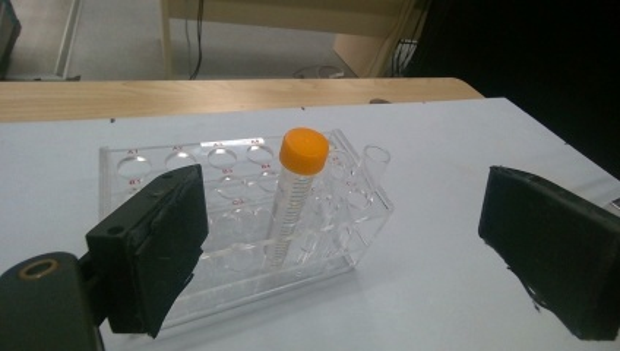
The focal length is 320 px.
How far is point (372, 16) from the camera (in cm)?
160.2
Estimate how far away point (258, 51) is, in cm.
202.7
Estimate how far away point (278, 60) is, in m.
2.00
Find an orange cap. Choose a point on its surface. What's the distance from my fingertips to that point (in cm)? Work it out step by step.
Where the fingertips would meet: pixel (336, 196), depth: about 11.4 cm
Orange cap: pixel (304, 149), depth: about 13.6 cm
Ahead = object depth - fingertip depth = 13.6 - 11.4 = 2.2 cm
Right of the fingertips: about -1.2 cm
Down from the fingertips: about -1.8 cm
Distance = sqrt(ahead^2 + right^2 + down^2) = sqrt(2.2^2 + (-1.2)^2 + (-1.8)^2) = 3.1 cm
